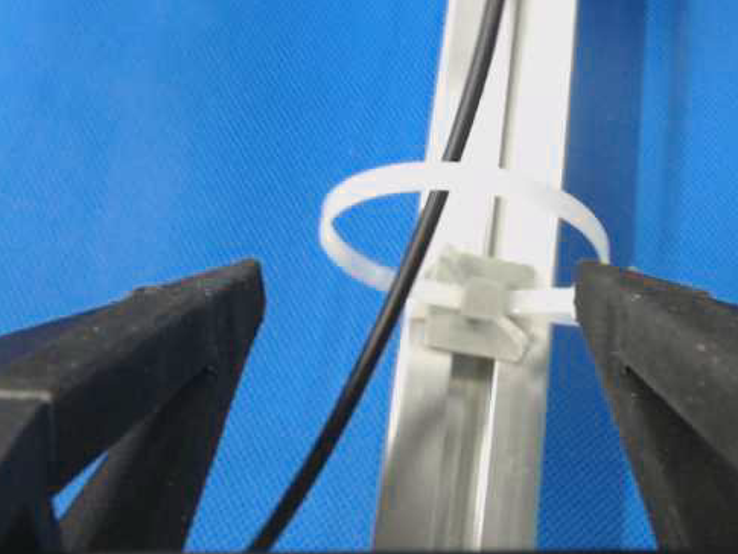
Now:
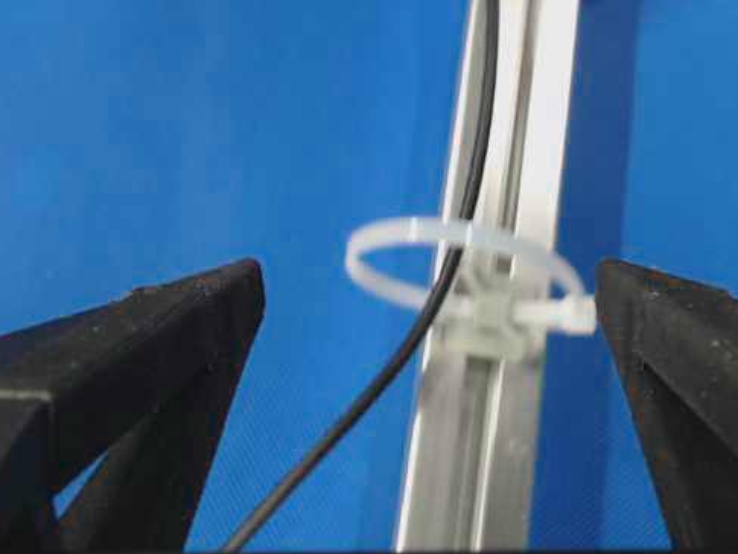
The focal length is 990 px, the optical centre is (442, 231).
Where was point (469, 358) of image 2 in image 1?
[456, 358]
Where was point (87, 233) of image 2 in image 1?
[10, 219]
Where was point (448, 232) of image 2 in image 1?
[431, 176]
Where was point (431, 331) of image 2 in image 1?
[412, 325]
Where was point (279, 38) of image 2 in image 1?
[240, 5]
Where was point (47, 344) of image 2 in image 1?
on the gripper
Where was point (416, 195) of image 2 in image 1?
hidden
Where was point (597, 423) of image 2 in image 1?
[608, 440]
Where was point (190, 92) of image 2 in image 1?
[137, 62]
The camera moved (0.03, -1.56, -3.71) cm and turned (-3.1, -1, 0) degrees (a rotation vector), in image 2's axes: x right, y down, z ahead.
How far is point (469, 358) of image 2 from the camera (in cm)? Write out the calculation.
Same point in image 1: (456, 358)
Lens distortion: small
With the camera's turn undone = (456, 358) rotated by (3.1, 1, 0) degrees = (473, 304)
Shift in y = 304 − 358 = -54 px
Pixels from centre = 304 − 231 = 73 px
Depth = (focal length × move down − pixels from centre × move ahead) / shift = (990 × (-1.56) − 73 × (-3.71)) / (-54) = (-1544.4 − (-270.83)) / (-54) = -1273.57 / (-54) = 23.6 cm
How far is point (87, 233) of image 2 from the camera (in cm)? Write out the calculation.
Same point in image 1: (10, 219)
Lens distortion: small
With the camera's turn undone = (10, 219) rotated by (3.1, 1, 0) degrees = (30, 166)
Shift in y = 166 − 233 = -67 px
Pixels from centre = 166 − 231 = -65 px
Depth = (focal length × move down − pixels from centre × move ahead) / shift = (990 × (-1.56) − (-65) × (-3.71)) / (-67) = (-1544.4 − 241.15) / (-67) = -1785.55 / (-67) = 26.6 cm
